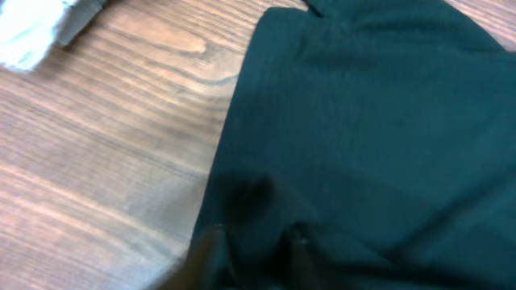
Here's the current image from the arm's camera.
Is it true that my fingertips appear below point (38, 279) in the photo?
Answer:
nope
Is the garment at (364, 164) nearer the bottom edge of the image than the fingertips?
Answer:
nope
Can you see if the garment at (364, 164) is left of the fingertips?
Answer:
nope
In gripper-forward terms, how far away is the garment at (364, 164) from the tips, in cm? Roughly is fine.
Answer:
7 cm
